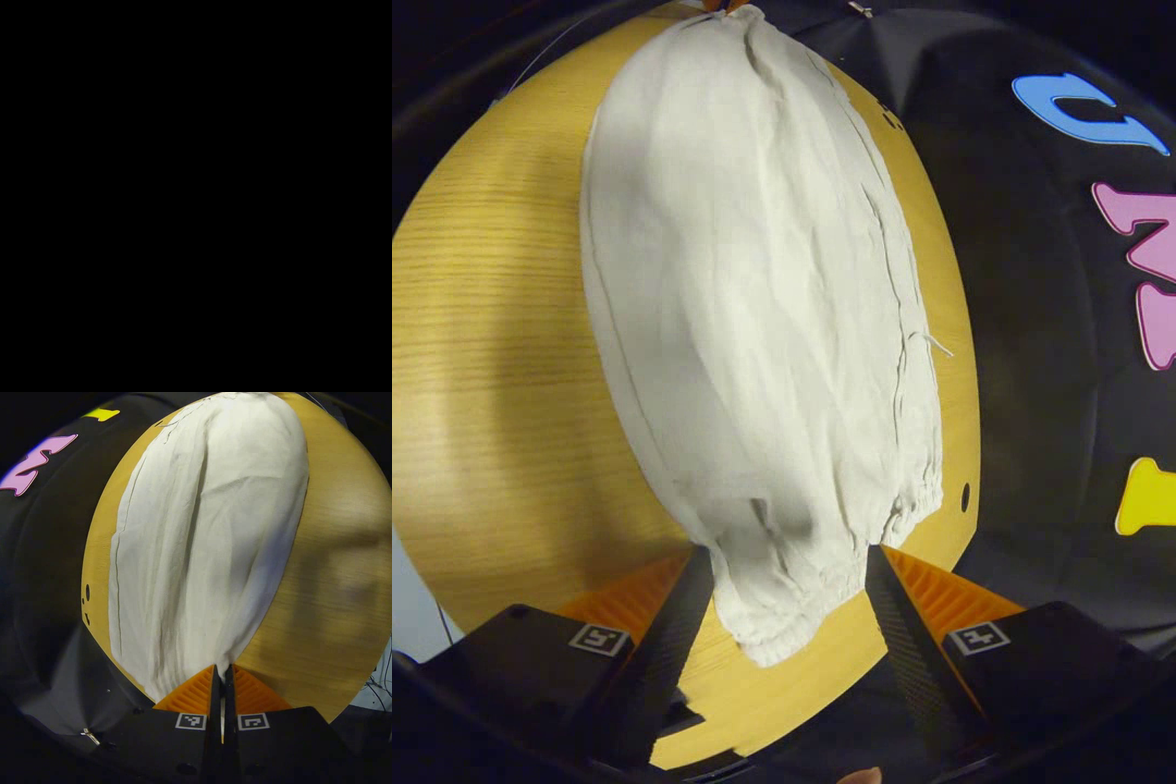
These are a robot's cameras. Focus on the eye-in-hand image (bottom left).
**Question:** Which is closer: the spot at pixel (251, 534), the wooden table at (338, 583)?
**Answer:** The wooden table at (338, 583).

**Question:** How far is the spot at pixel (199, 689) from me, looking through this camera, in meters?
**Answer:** ~0.106 meters.

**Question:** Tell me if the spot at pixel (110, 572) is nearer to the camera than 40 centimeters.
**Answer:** Yes.

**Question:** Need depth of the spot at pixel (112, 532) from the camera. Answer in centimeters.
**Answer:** ~35.0 centimeters.

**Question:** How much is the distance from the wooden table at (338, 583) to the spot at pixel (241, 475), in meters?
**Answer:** ~0.140 meters.

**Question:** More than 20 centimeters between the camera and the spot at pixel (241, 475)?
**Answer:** No.

